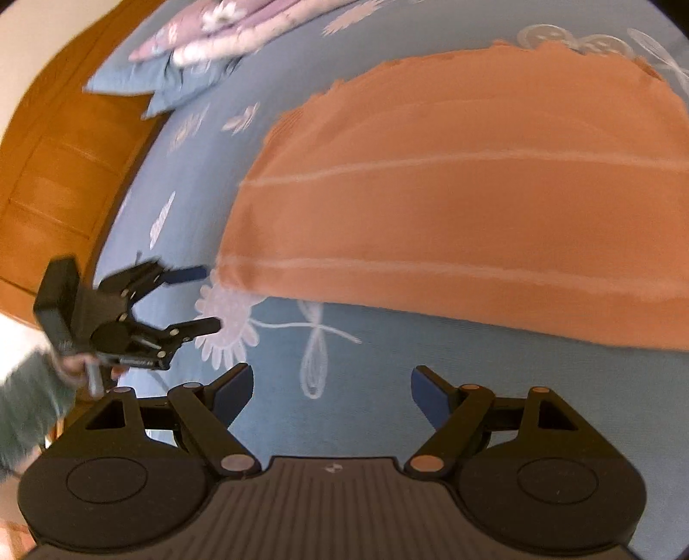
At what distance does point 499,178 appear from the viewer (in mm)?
204

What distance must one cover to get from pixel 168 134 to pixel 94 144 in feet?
1.02

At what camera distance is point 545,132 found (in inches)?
7.38

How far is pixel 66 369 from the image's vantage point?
0.938 ft

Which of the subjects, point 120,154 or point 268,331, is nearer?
point 268,331

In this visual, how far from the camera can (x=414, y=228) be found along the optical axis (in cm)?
24.5

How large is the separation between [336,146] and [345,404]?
0.26 metres

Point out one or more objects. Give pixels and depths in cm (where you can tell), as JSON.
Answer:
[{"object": "grey-green sleeve", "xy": [26, 409]}, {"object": "blue pillow", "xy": [142, 82], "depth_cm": 77.6}]

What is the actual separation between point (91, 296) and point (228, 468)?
13.29 inches

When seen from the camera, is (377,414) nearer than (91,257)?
Yes

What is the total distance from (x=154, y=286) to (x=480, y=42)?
0.50m

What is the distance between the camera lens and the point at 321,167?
321 millimetres

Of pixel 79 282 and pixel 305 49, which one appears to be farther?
pixel 305 49

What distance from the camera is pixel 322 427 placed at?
0.26 metres

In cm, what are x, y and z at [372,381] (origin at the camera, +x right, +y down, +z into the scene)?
(2.9, 6.6, 24.5)

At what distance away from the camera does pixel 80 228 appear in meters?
0.85

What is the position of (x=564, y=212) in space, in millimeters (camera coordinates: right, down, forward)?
(156, -58, 173)

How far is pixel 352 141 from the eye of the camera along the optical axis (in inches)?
11.99
